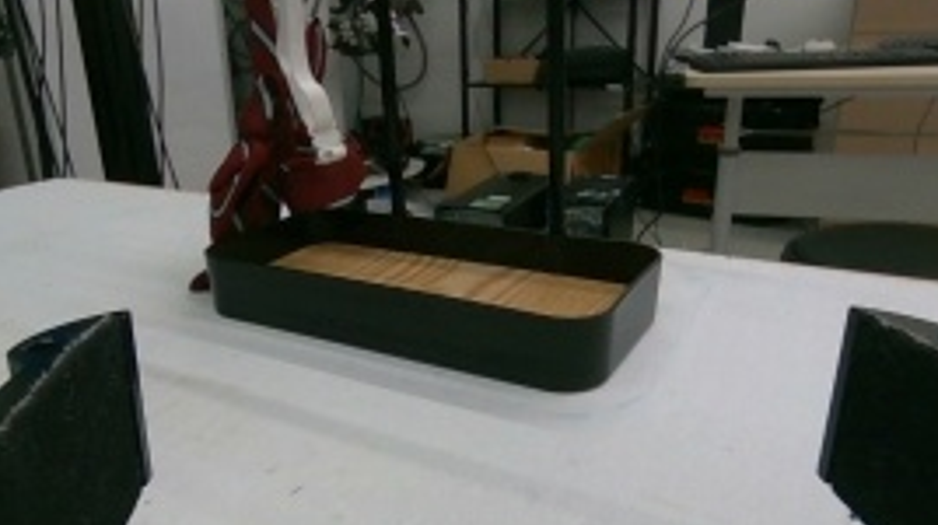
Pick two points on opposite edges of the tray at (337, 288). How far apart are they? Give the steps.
Actual span ≈ 19.5 cm
Opposite edges: (212, 273), (650, 323)
Apparent span = √((650 - 212)² + (323 - 273)²) = 441 px
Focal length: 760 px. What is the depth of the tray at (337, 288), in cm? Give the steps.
Distance from the camera = focal length · actual span / apparent span = 760 · 19.5 / 441 = 33.6 cm
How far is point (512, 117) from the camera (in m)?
3.286
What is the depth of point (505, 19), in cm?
323.8
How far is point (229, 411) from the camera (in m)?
0.278
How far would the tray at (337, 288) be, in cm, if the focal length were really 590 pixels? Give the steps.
Distance from the camera = focal length · actual span / apparent span = 590 · 19.5 / 441 = 26.1 cm
